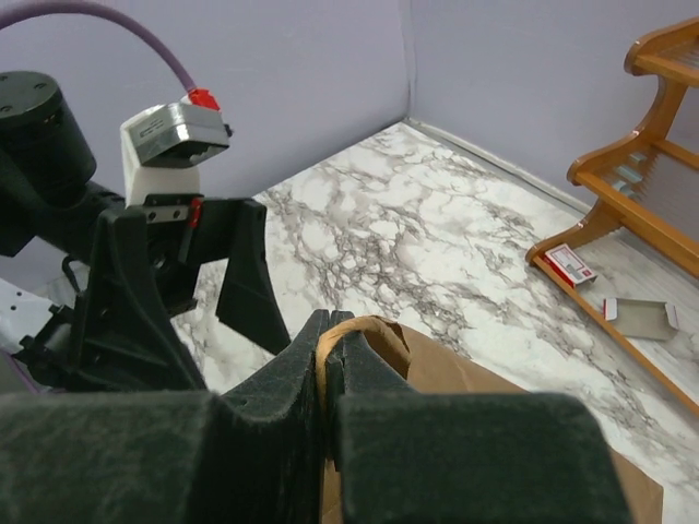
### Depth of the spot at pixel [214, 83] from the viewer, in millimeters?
746 millimeters.

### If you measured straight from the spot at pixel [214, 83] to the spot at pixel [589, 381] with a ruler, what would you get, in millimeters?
735 millimeters.

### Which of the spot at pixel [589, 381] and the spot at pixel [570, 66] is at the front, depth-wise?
The spot at pixel [589, 381].

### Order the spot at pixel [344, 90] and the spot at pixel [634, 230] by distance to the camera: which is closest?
The spot at pixel [634, 230].

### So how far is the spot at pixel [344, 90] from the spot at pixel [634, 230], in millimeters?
598 millimeters.

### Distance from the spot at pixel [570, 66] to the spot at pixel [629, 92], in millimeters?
96 millimeters.

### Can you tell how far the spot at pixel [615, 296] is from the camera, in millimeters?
591 millimeters.

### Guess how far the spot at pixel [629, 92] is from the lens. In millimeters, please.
575 millimeters.

